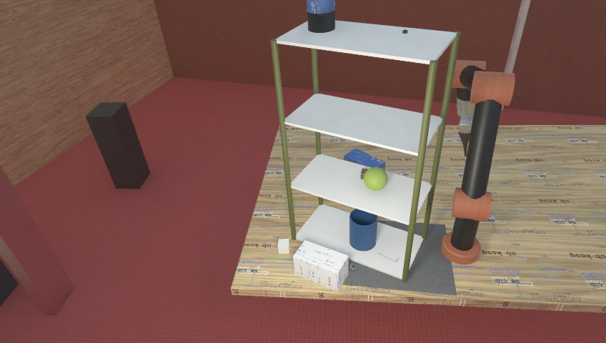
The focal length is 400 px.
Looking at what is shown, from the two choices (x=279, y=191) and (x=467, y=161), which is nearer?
(x=467, y=161)

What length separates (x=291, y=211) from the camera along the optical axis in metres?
1.126

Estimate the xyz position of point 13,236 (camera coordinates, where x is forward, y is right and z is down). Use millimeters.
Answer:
(1736, -1242, 278)

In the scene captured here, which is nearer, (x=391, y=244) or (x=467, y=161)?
(x=467, y=161)

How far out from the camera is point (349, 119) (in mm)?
953

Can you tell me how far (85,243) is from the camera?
2397mm

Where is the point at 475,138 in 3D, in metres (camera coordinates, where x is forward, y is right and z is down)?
(0.959, 0.409, -0.077)

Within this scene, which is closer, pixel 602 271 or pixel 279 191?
pixel 602 271

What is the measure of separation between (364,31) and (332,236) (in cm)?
58.9

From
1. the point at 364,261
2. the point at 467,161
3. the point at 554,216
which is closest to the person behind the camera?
the point at 467,161

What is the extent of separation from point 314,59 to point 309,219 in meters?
0.489

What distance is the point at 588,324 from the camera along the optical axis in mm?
1788

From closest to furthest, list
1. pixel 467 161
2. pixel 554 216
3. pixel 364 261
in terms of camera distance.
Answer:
pixel 467 161
pixel 364 261
pixel 554 216

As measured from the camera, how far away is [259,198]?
1.361 metres

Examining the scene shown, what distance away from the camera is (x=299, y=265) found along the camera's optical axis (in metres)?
1.055

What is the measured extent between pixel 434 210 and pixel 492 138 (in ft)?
1.220

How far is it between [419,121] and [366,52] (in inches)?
9.75

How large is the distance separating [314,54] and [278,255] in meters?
0.557

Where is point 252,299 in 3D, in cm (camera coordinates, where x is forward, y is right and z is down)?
(200.6, -25.0, 63.3)

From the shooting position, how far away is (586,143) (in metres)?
1.504

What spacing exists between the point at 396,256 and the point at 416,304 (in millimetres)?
950

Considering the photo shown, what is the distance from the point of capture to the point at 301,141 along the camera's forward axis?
1.637m

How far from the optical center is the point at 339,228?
3.981ft
